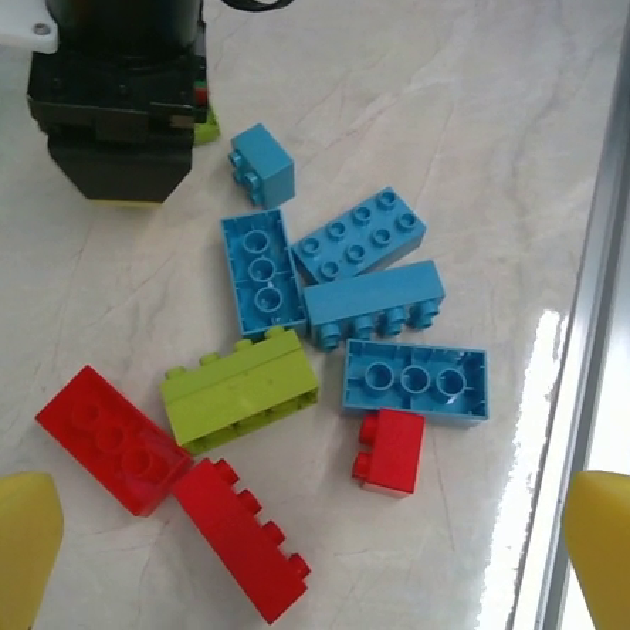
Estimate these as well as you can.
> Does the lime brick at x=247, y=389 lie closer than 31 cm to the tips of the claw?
Yes
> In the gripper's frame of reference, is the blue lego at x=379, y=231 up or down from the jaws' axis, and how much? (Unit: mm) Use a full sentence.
In the gripper frame, the vertical correction needed to align with the blue lego at x=379, y=231 is 24 mm down.
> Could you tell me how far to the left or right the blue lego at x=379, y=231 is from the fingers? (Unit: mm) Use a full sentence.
The sideways correction needed to align the end effector with the blue lego at x=379, y=231 is 36 mm to the right.
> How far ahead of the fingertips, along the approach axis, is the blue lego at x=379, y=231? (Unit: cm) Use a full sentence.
The forward distance from the fingertips along the tool axis to the blue lego at x=379, y=231 is 19.8 cm.
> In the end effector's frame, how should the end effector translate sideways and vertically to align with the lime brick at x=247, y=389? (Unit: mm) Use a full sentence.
To line the gripper up with the lime brick at x=247, y=389 in its own frame, it should move 26 mm to the left and 69 mm down.
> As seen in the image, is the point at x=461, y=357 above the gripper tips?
Yes.
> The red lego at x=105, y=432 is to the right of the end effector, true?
No
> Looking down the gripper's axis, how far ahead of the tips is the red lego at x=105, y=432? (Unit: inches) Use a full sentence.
In the gripper's forward direction, the gap from the tips to the red lego at x=105, y=432 measures 4.8 in.
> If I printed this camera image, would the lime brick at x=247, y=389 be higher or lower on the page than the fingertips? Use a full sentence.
In the camera image, the lime brick at x=247, y=389 appears higher than the fingertips.
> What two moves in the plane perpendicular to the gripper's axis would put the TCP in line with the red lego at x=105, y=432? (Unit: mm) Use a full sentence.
The sideways and vertical offset from the gripper's axis to the red lego at x=105, y=432 is 87 mm to the left and 88 mm down.
